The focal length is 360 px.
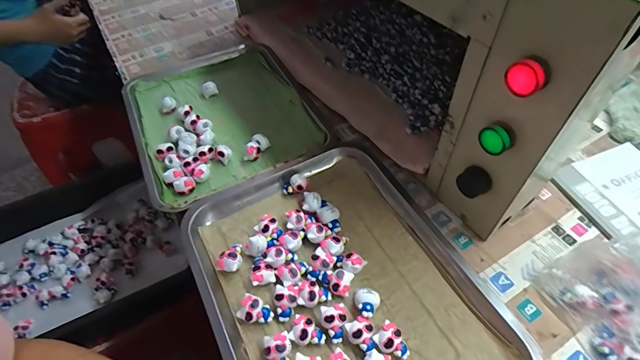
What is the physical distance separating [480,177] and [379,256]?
0.14m

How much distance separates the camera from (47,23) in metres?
0.76

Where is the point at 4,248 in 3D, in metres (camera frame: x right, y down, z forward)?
(-0.618, 0.134, 0.706)

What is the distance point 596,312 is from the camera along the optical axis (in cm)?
35.6

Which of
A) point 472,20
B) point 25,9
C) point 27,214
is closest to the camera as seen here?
point 472,20

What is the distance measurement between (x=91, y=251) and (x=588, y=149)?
2.797ft

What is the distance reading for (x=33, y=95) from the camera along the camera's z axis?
104.3 centimetres

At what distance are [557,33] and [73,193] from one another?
0.84m

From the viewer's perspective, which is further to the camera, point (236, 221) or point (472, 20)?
point (236, 221)

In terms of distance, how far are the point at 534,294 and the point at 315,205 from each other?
0.26 m

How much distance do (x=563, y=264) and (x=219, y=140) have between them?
0.46 m

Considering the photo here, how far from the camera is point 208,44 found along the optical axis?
74.6 cm

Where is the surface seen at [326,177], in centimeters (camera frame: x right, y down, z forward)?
(0.9, -0.3, 48.2)

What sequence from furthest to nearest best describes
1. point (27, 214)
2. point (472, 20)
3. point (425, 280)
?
point (27, 214), point (425, 280), point (472, 20)

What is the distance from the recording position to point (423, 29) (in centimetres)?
58.5

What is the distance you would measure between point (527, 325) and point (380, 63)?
1.414ft

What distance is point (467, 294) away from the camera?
382 mm

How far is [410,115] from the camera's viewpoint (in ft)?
1.72

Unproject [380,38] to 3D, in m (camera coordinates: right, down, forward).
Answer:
(0.104, -0.241, 0.615)

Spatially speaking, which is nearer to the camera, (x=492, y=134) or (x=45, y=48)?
(x=492, y=134)

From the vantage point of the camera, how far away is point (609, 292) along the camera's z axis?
1.193 feet

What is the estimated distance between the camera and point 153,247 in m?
0.70

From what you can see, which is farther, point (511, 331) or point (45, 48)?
point (45, 48)
